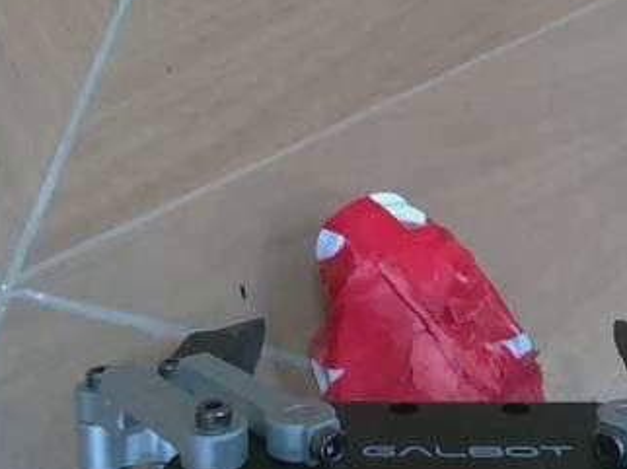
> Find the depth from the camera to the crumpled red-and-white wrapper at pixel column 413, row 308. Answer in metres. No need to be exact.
0.20
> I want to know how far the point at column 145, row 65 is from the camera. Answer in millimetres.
248
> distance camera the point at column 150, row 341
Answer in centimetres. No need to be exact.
22
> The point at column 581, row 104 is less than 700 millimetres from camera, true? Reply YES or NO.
YES
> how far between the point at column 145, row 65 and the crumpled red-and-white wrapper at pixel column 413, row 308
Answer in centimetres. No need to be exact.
12
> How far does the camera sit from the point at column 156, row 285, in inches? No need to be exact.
9
